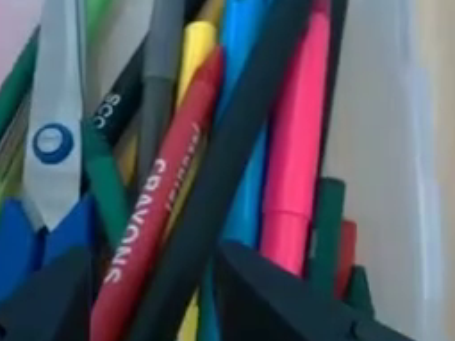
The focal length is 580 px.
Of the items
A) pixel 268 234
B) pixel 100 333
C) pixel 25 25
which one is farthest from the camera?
pixel 25 25

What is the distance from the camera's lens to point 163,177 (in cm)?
13.2

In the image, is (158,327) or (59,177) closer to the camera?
(158,327)

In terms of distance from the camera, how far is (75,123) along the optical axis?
0.498 ft

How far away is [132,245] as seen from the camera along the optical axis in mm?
126

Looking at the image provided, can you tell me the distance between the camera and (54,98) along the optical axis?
0.156m

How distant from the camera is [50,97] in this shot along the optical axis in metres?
0.157

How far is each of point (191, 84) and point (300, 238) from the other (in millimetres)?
45

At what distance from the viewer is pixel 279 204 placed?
0.460ft

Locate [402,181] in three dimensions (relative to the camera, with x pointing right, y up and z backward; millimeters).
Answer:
(45, -3, -167)

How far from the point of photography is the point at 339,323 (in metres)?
0.076

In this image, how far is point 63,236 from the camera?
13.6 centimetres

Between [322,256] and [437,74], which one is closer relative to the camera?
[322,256]

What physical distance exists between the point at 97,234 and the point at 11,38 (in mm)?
74

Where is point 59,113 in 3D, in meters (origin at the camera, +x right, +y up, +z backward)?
(-0.046, 0.016, -0.154)

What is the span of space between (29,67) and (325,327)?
0.125m

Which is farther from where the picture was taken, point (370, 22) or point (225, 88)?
point (370, 22)

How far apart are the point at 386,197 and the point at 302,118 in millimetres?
36

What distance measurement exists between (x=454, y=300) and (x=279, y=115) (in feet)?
0.206

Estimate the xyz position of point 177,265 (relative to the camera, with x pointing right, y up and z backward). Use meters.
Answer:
(-0.011, -0.020, -0.124)

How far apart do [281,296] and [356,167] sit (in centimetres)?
9.1

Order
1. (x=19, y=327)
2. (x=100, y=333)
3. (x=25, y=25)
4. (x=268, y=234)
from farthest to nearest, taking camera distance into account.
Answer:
1. (x=25, y=25)
2. (x=268, y=234)
3. (x=100, y=333)
4. (x=19, y=327)

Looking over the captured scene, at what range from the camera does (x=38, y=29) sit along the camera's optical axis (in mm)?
169
